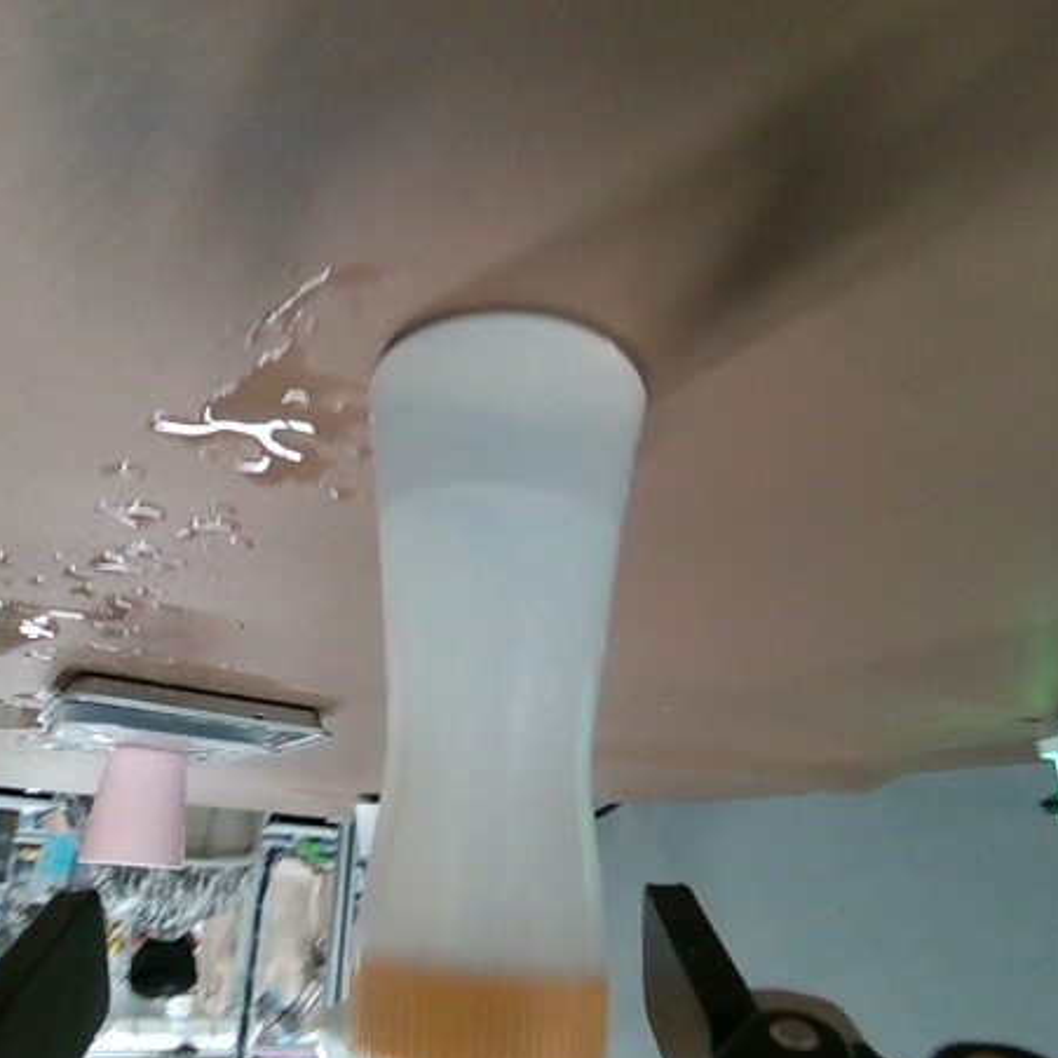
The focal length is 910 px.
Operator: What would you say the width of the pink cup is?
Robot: It measures about 2.5 inches.
